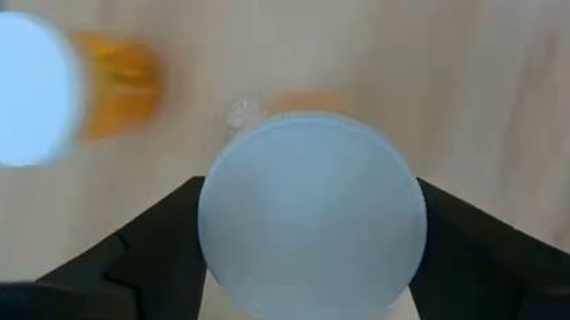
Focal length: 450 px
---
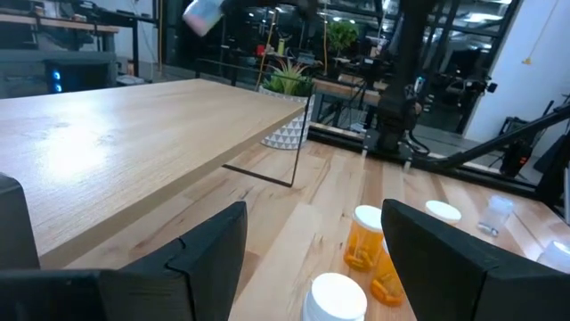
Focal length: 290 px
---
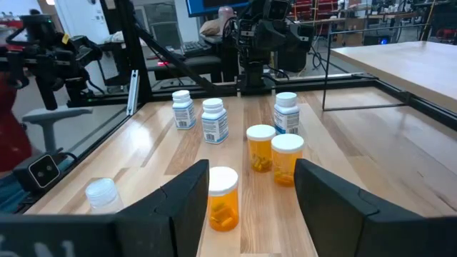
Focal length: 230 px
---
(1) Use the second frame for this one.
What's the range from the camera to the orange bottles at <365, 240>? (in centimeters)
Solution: 32.5 cm
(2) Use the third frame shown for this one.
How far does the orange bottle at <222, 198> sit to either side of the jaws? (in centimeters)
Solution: 2.1 cm to the left
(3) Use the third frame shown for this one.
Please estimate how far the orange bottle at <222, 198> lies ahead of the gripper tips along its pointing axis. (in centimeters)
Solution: 11.6 cm
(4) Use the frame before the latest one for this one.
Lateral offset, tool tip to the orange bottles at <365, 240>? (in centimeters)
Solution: 7.7 cm to the right
